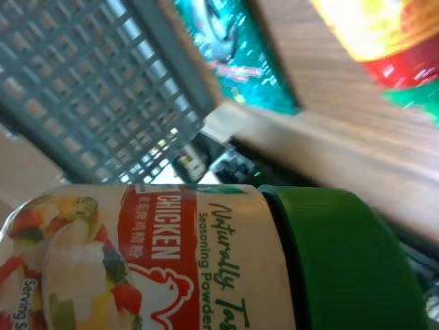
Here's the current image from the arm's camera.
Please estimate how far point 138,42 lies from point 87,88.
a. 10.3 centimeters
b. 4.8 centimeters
a
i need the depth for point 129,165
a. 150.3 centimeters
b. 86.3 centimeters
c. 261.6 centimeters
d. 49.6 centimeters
d
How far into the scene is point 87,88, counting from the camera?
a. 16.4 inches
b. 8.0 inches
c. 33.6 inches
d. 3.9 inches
a
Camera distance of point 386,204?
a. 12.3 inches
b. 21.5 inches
a
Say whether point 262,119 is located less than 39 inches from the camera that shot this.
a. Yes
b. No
a
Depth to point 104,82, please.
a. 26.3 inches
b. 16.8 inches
b
